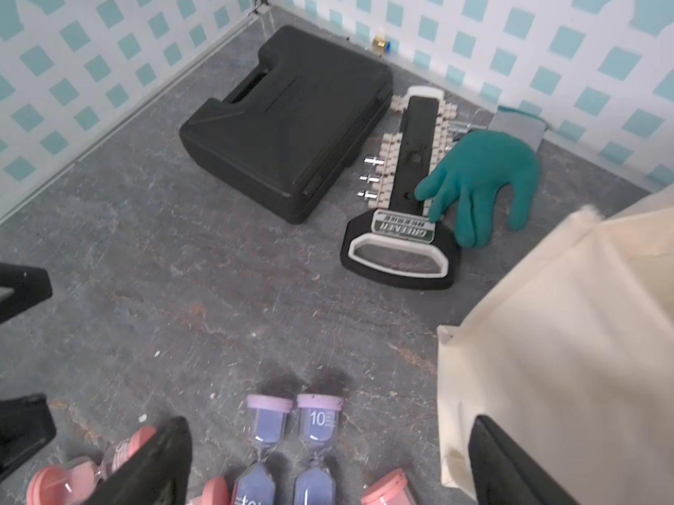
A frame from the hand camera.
Which side of the fingers is the black case at pixel (276,140) on, and how far over?
(A) right by 2.8 inches
(B) left by 2.8 inches
(B) left by 2.8 inches
How far is the pink cap at pixel (320,401) beyond where the jaws currently end, along the gripper axis?
(A) 20.8 inches
(B) 6.1 inches
(C) 11.3 inches
(D) 3.3 inches
(B) 6.1 inches
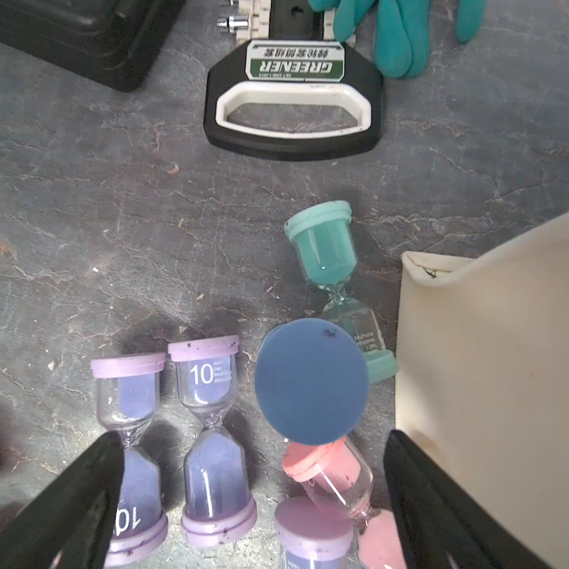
Which side of the fingers is the purple hourglass at pixel (220,508) on, and how far over?
(A) right by 0.8 inches
(B) left by 0.8 inches
(B) left by 0.8 inches
How far is the purple hourglass at pixel (220,508) beyond where the jaws currently end, along the gripper axis?
(A) 2.3 inches
(B) 1.5 inches
(B) 1.5 inches
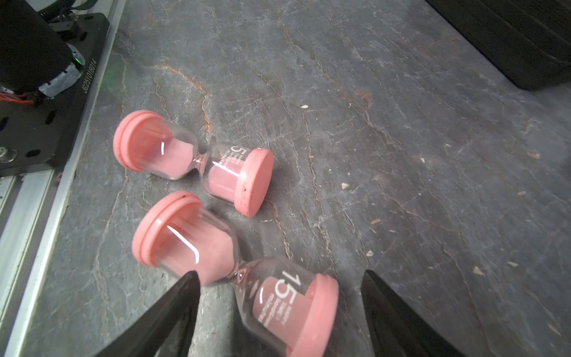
Which side of the fingers is the pink hourglass at pixel (155,146) on, and how far over?
(A) left by 3.5 inches
(B) right by 3.5 inches
(A) left by 3.5 inches
How far is the pink hourglass at pixel (155,146) beyond where the jaws currently end, along the gripper axis?
(A) 2.8 inches
(B) 2.0 inches
(C) 1.0 inches
(D) 1.4 inches
(A) 2.8 inches
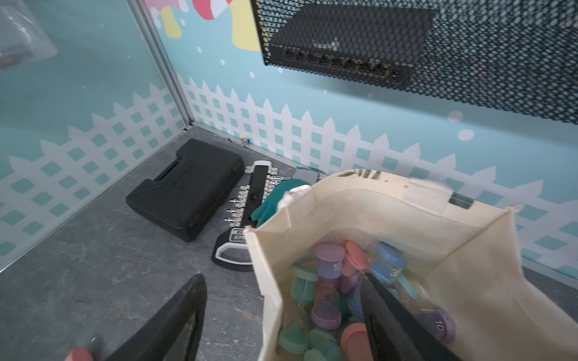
Which side of the fingers is the canvas bag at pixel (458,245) on, and how far over?
(A) right by 8.2 inches
(B) left by 8.2 inches
(A) right by 8.2 inches
How far is the canvas bag beyond where the jaws currently end, along the gripper axis?
(A) 4.8 inches
(B) 9.0 inches
(A) 4.8 inches
